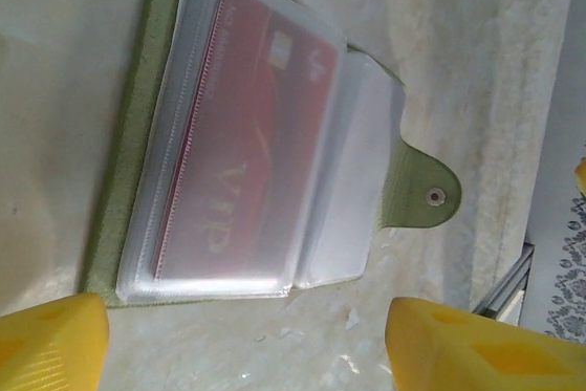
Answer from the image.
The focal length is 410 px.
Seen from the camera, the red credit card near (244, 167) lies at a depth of 5.1 inches.
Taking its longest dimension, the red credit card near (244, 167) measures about 3.4 inches.
